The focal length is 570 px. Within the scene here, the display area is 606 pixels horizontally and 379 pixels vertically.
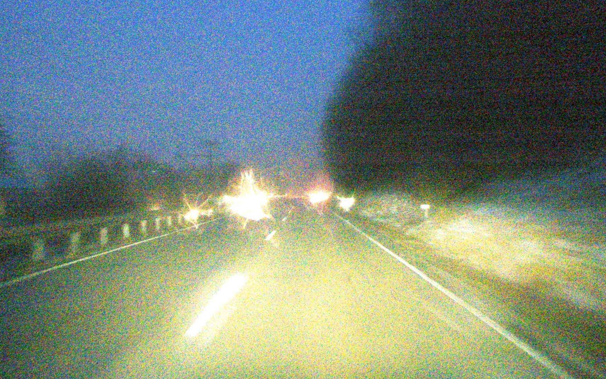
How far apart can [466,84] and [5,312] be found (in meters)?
20.4

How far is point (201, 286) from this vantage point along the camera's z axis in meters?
9.16

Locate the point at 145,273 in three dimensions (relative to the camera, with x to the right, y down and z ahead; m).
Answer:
(-2.87, 1.46, 10.36)

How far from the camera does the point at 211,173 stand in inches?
1915

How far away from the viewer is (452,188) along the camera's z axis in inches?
1125

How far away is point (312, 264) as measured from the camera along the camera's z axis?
39.5 ft

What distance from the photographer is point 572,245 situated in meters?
9.30

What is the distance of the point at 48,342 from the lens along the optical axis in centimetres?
579

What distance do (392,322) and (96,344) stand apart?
3305 millimetres

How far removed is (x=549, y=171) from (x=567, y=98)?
141 inches

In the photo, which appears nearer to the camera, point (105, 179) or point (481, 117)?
point (481, 117)

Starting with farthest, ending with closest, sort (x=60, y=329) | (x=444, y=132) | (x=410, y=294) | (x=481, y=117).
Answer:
1. (x=444, y=132)
2. (x=481, y=117)
3. (x=410, y=294)
4. (x=60, y=329)

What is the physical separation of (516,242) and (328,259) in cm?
416

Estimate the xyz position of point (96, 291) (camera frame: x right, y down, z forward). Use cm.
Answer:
(-312, 146, 859)

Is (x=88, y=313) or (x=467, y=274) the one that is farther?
(x=467, y=274)

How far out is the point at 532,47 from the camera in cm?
1538

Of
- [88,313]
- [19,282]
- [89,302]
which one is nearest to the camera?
[88,313]

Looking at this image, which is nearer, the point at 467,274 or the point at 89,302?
the point at 89,302

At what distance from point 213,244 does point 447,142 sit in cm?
1627

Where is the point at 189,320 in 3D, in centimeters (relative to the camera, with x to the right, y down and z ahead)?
(-135, 148, 673)

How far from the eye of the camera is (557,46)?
14384 mm

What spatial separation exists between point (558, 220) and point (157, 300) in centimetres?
742

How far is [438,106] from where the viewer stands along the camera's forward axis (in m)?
26.7
